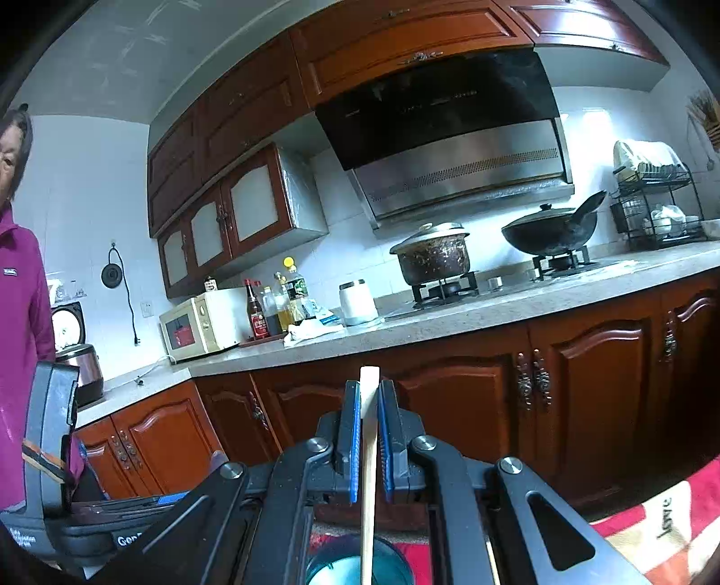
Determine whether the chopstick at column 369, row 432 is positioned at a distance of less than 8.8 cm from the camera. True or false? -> false
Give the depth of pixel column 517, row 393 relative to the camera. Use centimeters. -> Depth: 56.0 cm.
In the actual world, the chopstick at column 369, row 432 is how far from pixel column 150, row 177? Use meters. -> approx 2.126 m
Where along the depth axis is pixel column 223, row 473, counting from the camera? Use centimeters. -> Roughly 6.4 cm.
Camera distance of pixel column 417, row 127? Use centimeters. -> The depth is 82.5 cm.
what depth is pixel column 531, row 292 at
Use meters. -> Looks like 0.524 m.
